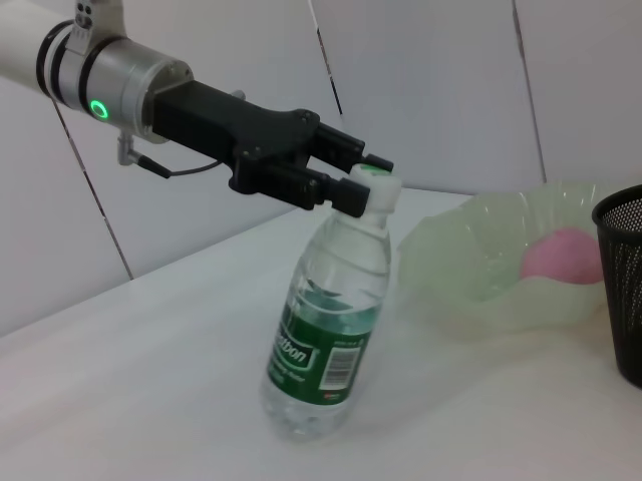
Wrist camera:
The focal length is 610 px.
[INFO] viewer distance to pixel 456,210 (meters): 0.581
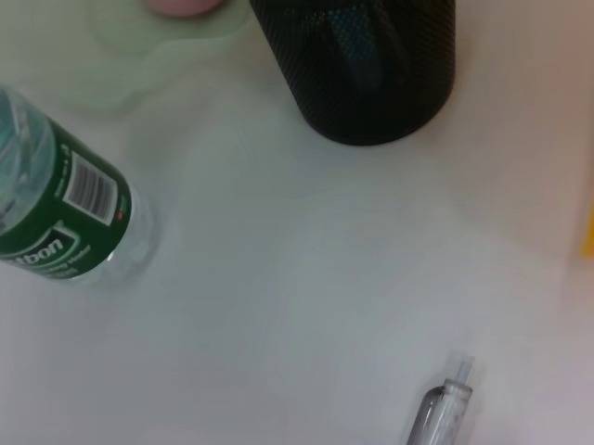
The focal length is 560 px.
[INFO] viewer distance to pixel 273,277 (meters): 0.262
